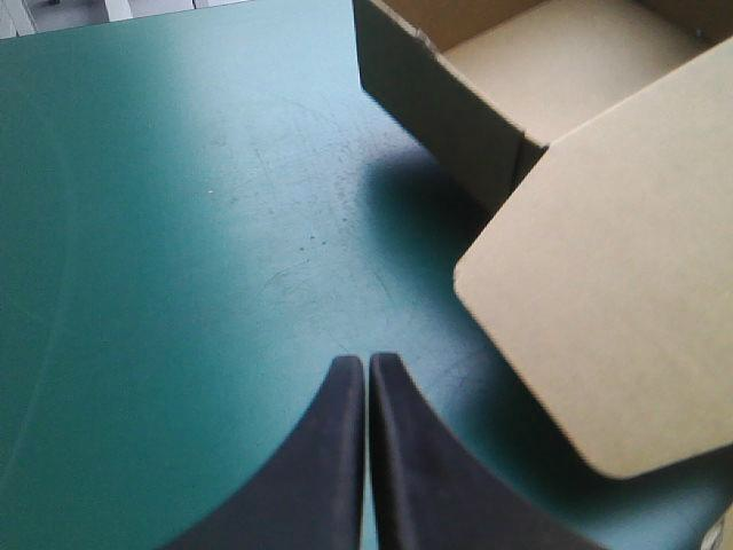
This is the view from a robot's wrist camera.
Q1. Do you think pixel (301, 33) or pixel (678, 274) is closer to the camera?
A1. pixel (678, 274)

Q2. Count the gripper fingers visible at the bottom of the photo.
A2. There are two gripper fingers.

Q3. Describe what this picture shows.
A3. An open brown box with its flap folded outward sits on a worn dark green surface, with two dark gripper fingers reaching in from the bottom edge.

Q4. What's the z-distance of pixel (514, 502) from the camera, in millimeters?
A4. 67

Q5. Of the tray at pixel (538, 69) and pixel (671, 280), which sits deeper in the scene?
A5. tray at pixel (538, 69)

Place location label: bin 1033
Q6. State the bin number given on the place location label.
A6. The bin number is 1033.

